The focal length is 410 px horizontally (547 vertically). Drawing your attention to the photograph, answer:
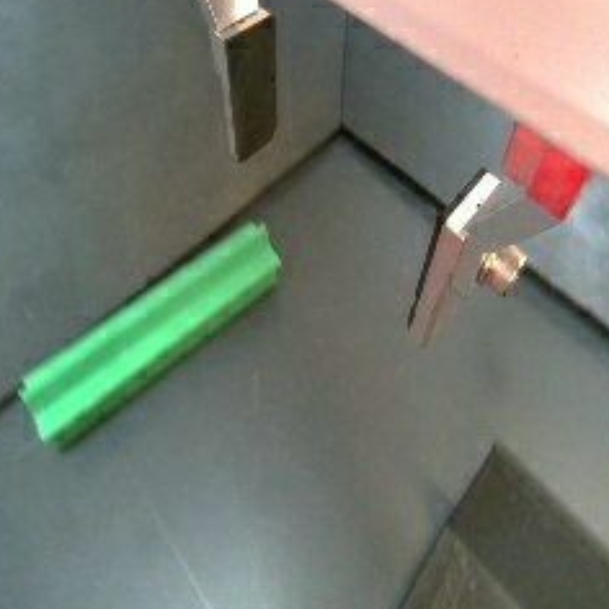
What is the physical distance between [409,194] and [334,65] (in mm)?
107

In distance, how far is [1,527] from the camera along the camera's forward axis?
0.671ft

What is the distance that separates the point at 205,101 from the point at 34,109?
0.103 meters

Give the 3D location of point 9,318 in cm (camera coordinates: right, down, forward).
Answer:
(-16.9, 0.6, 22.9)

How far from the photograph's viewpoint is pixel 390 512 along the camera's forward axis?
21.0 cm

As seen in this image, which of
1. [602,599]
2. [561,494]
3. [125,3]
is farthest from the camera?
[125,3]

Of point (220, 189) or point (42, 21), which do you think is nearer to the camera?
point (42, 21)

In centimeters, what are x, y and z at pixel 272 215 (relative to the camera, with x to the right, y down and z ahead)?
(-2.5, -5.1, 31.0)

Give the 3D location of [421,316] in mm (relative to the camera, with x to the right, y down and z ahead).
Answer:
(38, 3, 132)

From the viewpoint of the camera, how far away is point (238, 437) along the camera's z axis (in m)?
0.228

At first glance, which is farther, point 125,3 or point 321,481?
point 125,3

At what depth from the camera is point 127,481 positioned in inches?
8.51

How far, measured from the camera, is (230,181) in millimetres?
297

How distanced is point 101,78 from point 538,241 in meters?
0.297

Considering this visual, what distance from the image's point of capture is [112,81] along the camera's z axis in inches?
9.93

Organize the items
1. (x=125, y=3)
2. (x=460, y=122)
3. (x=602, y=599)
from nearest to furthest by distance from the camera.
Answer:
(x=602, y=599) → (x=125, y=3) → (x=460, y=122)

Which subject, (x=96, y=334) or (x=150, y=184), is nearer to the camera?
(x=96, y=334)

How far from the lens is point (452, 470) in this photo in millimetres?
220

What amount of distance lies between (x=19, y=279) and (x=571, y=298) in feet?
1.123

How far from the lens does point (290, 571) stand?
0.197 metres

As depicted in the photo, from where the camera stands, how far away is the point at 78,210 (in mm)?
245

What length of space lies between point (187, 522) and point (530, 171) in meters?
0.193

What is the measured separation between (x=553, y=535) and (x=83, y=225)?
279 mm
